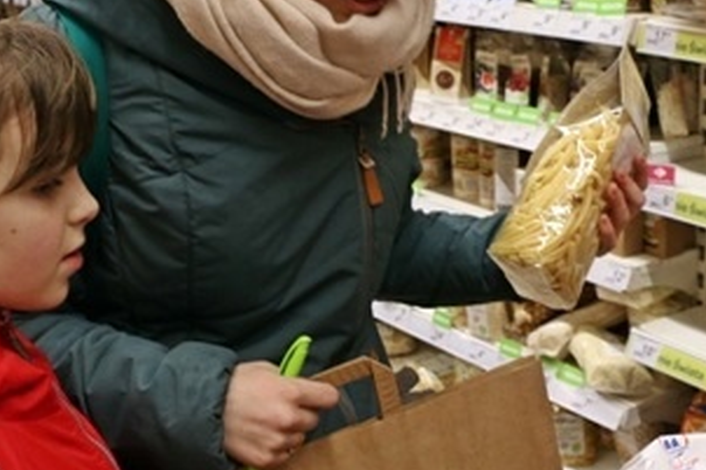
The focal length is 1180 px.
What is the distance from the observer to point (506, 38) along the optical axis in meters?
2.70

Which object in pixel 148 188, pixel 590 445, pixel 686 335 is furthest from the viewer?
pixel 590 445

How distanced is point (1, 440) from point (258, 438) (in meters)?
0.26

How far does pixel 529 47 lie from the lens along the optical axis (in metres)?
2.64

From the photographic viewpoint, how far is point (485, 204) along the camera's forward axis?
9.56 feet

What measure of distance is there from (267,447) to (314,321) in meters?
0.22

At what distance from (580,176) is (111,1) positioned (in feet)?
1.94

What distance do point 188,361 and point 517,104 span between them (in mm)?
1636

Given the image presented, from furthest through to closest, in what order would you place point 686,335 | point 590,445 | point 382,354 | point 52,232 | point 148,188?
point 590,445
point 686,335
point 382,354
point 148,188
point 52,232

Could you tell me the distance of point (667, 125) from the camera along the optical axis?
2.31 metres

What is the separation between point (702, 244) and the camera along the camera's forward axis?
92.5 inches

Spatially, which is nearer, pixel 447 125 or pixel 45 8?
pixel 45 8

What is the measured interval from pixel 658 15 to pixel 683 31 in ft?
0.44

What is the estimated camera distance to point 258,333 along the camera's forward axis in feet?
4.28

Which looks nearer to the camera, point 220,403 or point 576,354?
point 220,403

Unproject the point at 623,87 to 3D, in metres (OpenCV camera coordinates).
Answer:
(0.36, -0.20, 1.54)

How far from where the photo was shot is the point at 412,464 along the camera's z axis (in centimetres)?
121

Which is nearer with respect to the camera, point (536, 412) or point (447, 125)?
point (536, 412)

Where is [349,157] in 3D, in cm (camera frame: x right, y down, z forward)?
(0, -9, 133)

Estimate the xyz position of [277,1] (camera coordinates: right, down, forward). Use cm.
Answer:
(-8, -24, 120)

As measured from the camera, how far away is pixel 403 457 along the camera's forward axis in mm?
1203

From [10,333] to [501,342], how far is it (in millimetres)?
1789

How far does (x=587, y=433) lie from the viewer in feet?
8.66
